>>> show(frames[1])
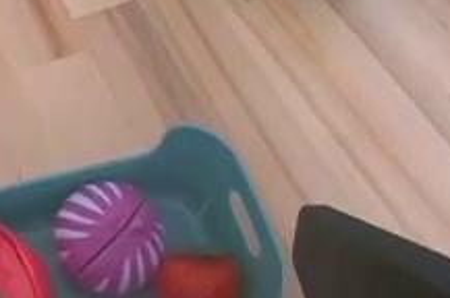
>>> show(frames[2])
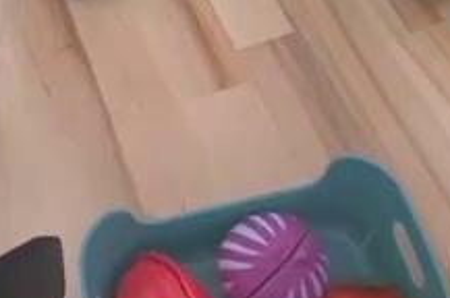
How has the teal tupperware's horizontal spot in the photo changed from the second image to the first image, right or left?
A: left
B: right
A: left
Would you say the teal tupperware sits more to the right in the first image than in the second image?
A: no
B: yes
A: no
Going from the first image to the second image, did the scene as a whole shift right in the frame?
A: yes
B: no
A: yes
